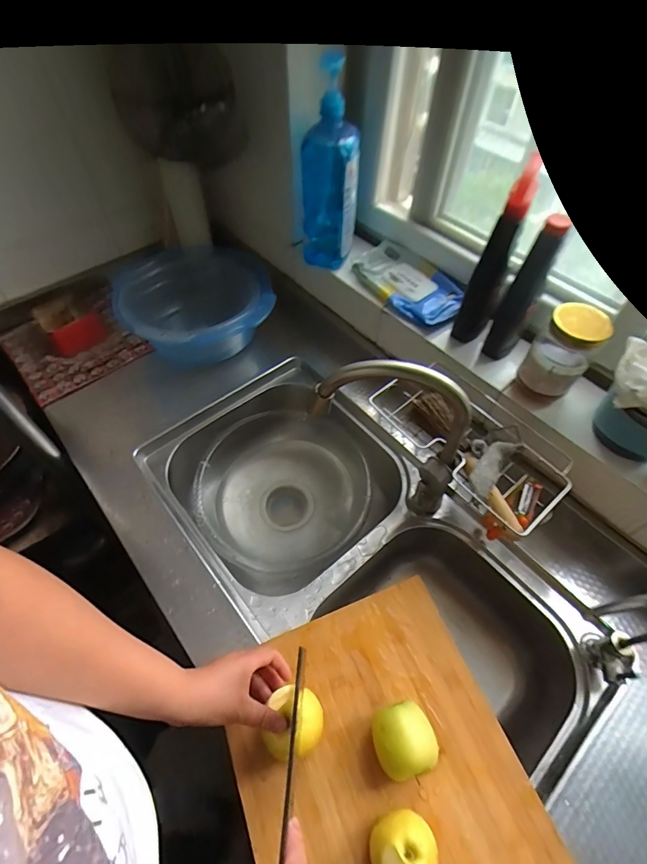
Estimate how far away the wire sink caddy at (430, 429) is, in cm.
57.7
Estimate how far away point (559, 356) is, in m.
0.515
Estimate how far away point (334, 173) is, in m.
0.658
